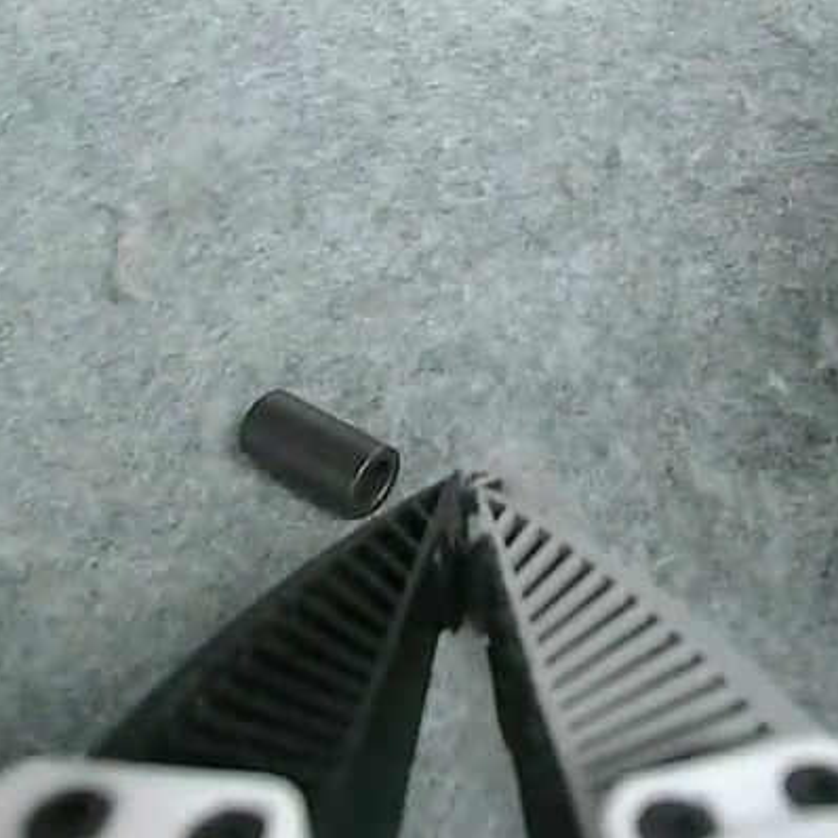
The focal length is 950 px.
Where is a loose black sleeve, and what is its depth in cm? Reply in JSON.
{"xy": [321, 455], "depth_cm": 20.9}
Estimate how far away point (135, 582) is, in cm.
21.1
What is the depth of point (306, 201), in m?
0.28
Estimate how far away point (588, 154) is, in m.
0.28
